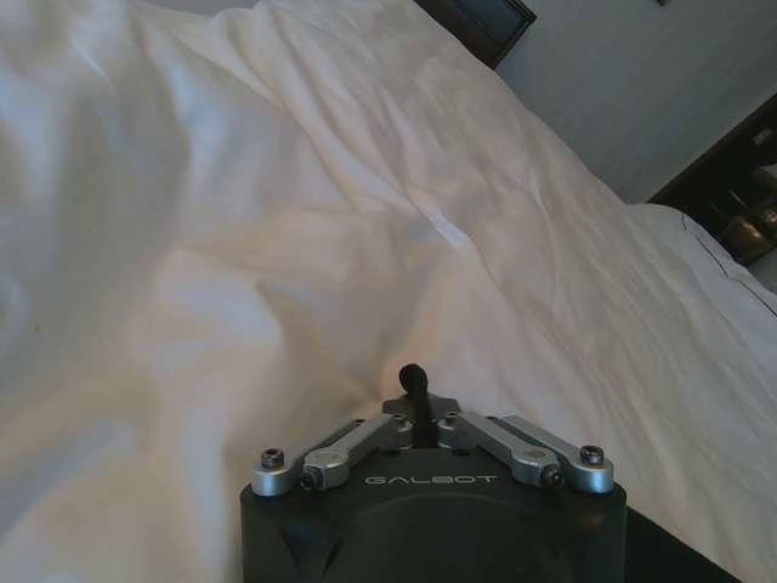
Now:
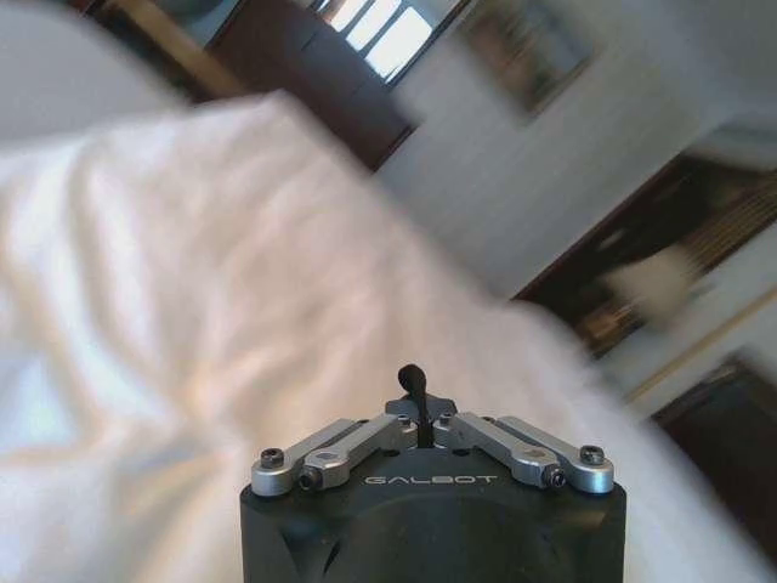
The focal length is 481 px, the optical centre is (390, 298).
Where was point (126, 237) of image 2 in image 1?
[329, 68]
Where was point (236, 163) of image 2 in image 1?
[384, 35]
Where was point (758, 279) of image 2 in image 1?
out of view
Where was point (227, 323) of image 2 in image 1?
[422, 152]
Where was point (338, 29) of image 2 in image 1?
out of view
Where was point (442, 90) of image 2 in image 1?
out of view
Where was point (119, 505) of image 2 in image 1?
[395, 253]
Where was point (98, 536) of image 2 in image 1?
[387, 270]
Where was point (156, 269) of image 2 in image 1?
[358, 97]
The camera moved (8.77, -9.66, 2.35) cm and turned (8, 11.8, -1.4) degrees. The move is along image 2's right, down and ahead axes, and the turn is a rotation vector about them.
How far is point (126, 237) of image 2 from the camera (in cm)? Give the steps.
In image 1: (329, 68)
Lens distortion: small
Without the rotation = (329, 68) rotated by (-8, -11.8, 1.4) degrees = (235, 135)
Shift in x = 235 - 126 = 109 px
Pixels from centre = 235 - 390 = -155 px
Depth = (focal length * move right - pixels from centre * move ahead) / shift = (481 * 8.77 - (-155) * 2.35) / 109 = (4218.37 - (-364.25)) / 109 = 4582.62 / 109 = 42.0 cm
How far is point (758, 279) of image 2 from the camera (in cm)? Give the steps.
In image 1: out of view, so can't triangulate
Depth ≈ 231.5 cm
